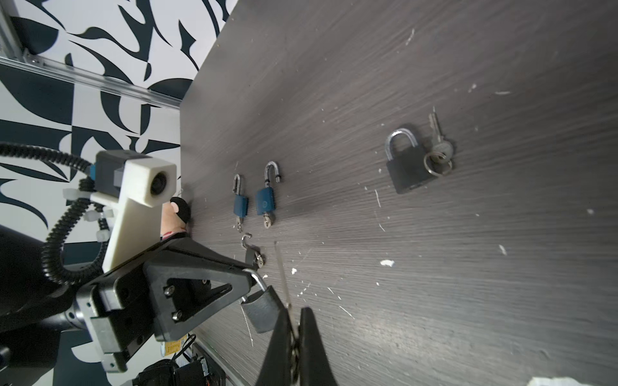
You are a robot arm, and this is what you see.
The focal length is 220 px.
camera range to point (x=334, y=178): 25.2cm.
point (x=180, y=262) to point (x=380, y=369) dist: 20.1cm.
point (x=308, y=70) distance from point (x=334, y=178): 14.7cm.
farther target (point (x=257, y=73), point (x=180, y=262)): Point (x=257, y=73).
